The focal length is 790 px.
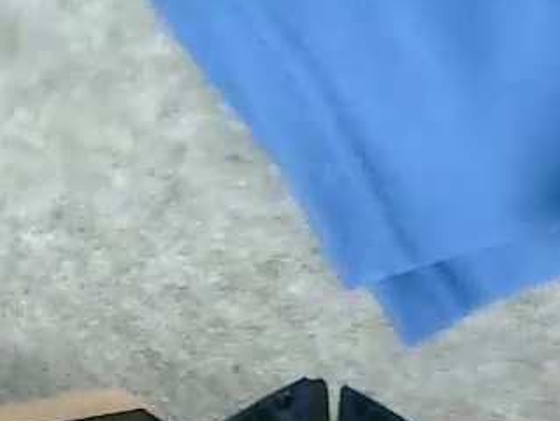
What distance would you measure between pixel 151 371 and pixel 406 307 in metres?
0.078

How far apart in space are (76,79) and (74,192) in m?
0.030

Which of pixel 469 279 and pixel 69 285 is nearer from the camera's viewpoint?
pixel 469 279

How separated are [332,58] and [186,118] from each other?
3.6 centimetres

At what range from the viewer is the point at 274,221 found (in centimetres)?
18.8

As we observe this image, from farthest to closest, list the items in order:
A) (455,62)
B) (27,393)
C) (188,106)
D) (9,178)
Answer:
(27,393) → (9,178) → (188,106) → (455,62)

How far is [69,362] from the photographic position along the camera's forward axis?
232 mm

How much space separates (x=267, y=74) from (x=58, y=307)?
95 mm

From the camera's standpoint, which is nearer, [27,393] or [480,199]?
[480,199]

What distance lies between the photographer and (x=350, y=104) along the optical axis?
0.166 m

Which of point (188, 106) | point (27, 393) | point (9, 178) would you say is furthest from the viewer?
point (27, 393)

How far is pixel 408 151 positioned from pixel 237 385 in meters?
0.089

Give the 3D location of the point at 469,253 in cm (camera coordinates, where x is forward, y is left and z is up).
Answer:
(17.9, -4.4, -1.0)

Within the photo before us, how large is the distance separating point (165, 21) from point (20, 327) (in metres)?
0.105

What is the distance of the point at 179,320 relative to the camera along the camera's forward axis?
0.698ft

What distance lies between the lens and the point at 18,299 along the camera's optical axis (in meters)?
0.223

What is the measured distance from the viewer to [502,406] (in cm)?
20.1

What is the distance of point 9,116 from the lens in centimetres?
19.0

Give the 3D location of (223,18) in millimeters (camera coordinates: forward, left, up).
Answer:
(164, 11, 38)

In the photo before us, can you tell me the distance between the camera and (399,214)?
17.8 centimetres

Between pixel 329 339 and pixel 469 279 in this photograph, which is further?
pixel 329 339

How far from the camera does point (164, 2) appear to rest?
16.5cm

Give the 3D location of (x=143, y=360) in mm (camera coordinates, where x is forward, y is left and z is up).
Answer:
(224, 38, -42)
